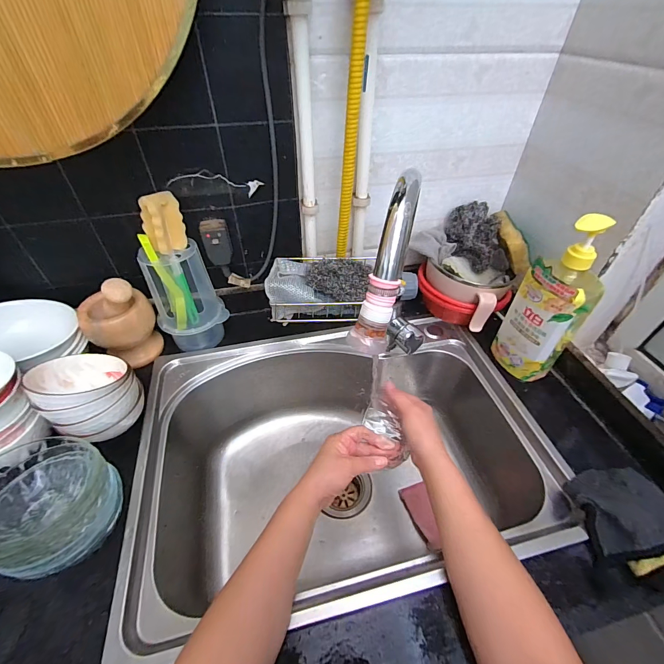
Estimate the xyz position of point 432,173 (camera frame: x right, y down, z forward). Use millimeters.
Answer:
(178, -279, 602)

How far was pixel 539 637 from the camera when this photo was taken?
0.930 feet

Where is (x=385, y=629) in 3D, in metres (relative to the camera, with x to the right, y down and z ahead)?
(0.055, 0.309, 0.341)

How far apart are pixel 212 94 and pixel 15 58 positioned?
20.7cm

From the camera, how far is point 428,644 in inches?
13.14

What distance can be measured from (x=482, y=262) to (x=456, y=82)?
0.939 ft

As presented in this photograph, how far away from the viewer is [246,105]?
472mm

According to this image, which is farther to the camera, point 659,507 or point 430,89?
point 430,89

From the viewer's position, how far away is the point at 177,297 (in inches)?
21.47

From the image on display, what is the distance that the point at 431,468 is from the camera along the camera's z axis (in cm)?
40.1

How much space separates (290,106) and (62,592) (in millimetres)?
666

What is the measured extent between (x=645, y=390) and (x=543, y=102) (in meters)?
0.498

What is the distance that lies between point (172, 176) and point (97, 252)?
0.598 feet

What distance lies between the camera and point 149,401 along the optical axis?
1.745ft

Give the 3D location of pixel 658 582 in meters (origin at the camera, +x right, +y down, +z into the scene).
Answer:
(0.357, 0.275, 0.360)

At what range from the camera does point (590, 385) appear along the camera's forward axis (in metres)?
0.532

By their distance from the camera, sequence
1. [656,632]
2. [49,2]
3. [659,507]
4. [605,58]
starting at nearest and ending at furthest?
[49,2] < [659,507] < [605,58] < [656,632]

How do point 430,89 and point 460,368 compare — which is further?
point 460,368

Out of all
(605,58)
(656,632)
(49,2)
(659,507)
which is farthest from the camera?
(656,632)

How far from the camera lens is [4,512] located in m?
0.352

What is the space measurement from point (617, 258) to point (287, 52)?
543 mm

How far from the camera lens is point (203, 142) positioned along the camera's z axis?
1.626ft

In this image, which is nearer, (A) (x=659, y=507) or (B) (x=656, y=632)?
(A) (x=659, y=507)
